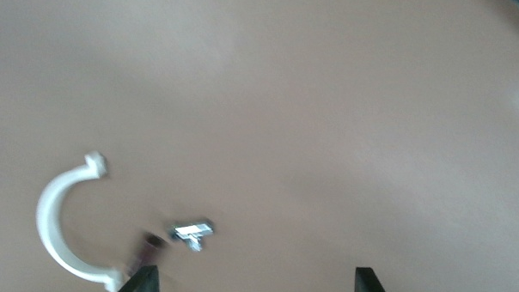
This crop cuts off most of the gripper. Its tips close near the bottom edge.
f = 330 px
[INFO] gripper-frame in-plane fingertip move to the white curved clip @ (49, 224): left 0.313 m, then down 0.056 m
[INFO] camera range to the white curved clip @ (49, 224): 0.467 m
